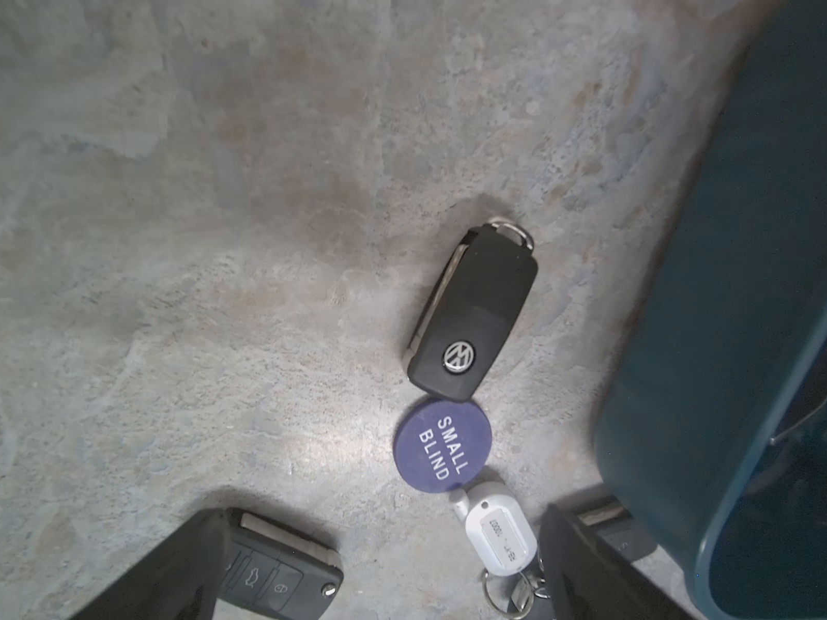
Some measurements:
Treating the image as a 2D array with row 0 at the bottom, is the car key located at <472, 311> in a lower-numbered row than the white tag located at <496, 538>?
no
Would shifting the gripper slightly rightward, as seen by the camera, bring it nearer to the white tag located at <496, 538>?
yes
